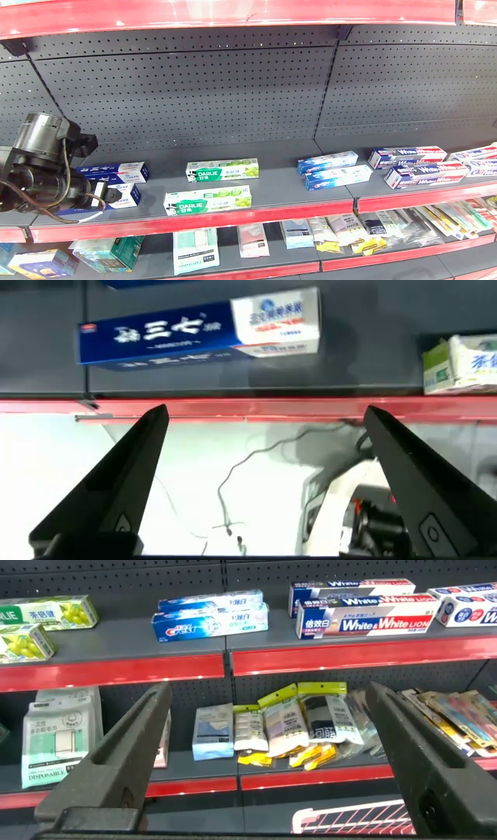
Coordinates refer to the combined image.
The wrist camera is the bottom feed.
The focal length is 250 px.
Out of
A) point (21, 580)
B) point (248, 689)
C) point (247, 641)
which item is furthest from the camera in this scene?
point (248, 689)

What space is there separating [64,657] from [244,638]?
298mm

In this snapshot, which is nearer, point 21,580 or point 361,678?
point 21,580

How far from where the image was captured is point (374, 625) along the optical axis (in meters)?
0.440

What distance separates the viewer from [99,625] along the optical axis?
0.504 meters

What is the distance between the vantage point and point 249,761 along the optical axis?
0.751 metres

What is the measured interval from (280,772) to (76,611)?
60.5 cm

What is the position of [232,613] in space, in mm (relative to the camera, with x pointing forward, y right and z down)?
(440, -27, -145)

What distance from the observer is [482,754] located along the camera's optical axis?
0.838 m

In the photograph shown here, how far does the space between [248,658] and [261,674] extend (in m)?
0.417

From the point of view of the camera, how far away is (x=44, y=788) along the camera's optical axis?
697 millimetres

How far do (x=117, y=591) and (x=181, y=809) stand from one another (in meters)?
0.815

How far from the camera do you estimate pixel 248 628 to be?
0.459 meters

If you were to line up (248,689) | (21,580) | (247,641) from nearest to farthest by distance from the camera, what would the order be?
(247,641) → (21,580) → (248,689)

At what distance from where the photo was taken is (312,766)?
2.374ft

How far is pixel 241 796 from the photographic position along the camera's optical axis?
3.493ft

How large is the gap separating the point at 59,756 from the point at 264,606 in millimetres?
692

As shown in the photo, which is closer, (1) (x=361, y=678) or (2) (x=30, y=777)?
(2) (x=30, y=777)

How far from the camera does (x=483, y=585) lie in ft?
1.681

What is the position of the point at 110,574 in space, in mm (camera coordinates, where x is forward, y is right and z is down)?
(605, -323, -289)

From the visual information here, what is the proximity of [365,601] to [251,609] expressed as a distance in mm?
187

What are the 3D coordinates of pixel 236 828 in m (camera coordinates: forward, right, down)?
(0.980, -0.045, 0.493)

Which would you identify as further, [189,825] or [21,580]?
[189,825]
